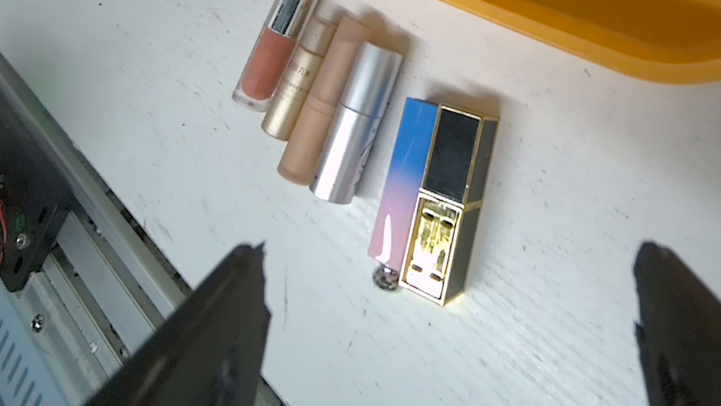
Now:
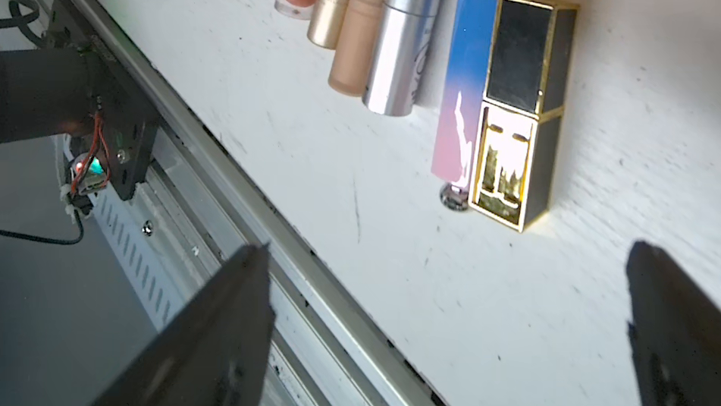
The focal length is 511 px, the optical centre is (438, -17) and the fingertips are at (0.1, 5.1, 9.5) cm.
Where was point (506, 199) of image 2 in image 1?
[432, 278]
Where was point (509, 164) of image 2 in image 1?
[437, 247]
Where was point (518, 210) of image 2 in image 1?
[442, 288]
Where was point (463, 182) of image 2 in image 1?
[395, 264]
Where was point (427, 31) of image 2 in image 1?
[373, 130]
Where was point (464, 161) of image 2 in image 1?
[397, 245]
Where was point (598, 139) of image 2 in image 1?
[507, 229]
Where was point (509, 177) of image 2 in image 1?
[436, 258]
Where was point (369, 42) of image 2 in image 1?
[322, 136]
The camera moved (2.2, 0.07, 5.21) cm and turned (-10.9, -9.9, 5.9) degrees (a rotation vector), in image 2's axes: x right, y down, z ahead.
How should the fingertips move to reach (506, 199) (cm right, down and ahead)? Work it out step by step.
Match in image 1: (432, 278)
Lens distortion: small, but non-square pixels can throw off triangulation
Depth by eye: about 17.8 cm
Right of the camera: about 2.4 cm
Down from the camera: about 7.0 cm
From the fingertips = (right, down, depth) - fingertips = (2.4, 7.0, 17.8) - (0.1, 5.1, 9.5) = (2.3, 1.9, 8.3) cm
Is that point where the fingertips would close? no
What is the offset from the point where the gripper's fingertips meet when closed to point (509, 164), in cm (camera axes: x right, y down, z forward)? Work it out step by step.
Match in image 1: (437, 247)
Lens distortion: small, but non-square pixels can throw off triangulation
Depth by eye: about 17.8 cm
Right of the camera: about 2.5 cm
Down from the camera: about 5.9 cm
From the fingertips = (right, down, depth) - fingertips = (2.5, 5.9, 17.8) - (0.1, 5.1, 9.5) = (2.4, 0.8, 8.3) cm
Is that point where the fingertips would close? no
